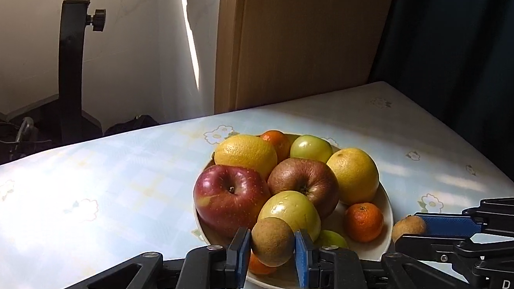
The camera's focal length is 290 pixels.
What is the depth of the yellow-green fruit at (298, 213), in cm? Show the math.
Physical size ≈ 4.2 cm
Endpoints: (267, 201), (320, 222)
Size in pixels = √((320 - 267)² + (222 - 201)²) = 57 px
Depth = focal length × physical size / size in pixels = 290 × 4.2 / 57 = 21.4 cm
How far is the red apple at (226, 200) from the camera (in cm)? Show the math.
Physical size ≈ 5.6 cm
Endpoints: (211, 227), (244, 168)
Size in pixels = √((244 - 211)² + (227 - 168)²) = 68 px
Depth = focal length × physical size / size in pixels = 290 × 5.6 / 68 = 23.9 cm
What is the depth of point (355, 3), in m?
0.433
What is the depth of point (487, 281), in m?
0.135
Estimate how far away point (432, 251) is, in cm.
18.2
